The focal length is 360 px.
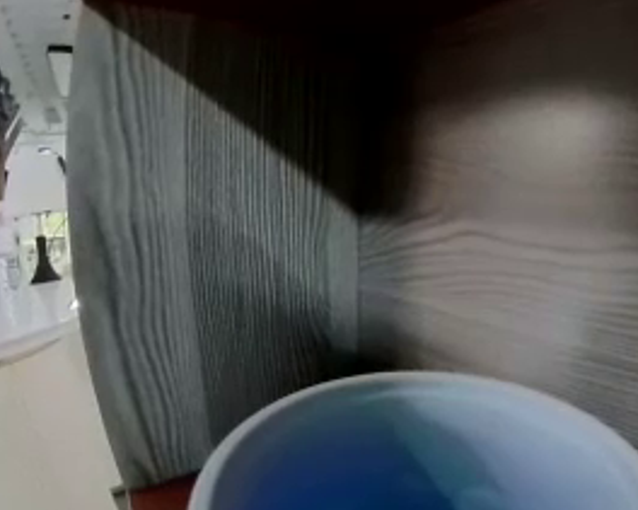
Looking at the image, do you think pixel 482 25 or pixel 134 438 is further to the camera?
pixel 134 438

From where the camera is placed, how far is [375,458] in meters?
0.092

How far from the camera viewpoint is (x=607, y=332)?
0.085m

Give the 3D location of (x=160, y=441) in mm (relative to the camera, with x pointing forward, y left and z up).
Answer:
(157, 77, -81)

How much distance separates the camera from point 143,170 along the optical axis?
0.492 feet

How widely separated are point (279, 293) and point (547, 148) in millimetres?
131

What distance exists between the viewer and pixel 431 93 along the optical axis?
0.155 meters

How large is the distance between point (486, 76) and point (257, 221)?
0.375ft

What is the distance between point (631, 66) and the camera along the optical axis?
8.0 cm

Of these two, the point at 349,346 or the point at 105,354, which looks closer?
the point at 105,354

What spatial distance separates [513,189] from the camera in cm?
11.8

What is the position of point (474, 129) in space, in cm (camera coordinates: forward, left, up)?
(13.3, -5.8, 5.1)

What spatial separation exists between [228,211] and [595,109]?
0.146m

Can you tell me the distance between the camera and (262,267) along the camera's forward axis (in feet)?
0.577

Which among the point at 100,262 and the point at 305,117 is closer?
the point at 100,262

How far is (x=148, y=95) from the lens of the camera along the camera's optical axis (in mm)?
148

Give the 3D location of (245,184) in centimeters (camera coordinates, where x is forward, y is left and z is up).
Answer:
(17.1, 3.3, 3.1)

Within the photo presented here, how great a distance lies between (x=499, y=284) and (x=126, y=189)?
0.484 feet

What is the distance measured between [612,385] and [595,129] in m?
0.081

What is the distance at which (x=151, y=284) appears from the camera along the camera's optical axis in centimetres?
15.4

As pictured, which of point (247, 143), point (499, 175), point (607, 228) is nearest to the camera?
point (607, 228)

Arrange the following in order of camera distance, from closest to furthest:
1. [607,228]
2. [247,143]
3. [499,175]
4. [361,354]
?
[607,228], [499,175], [247,143], [361,354]

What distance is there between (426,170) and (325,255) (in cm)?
6.7
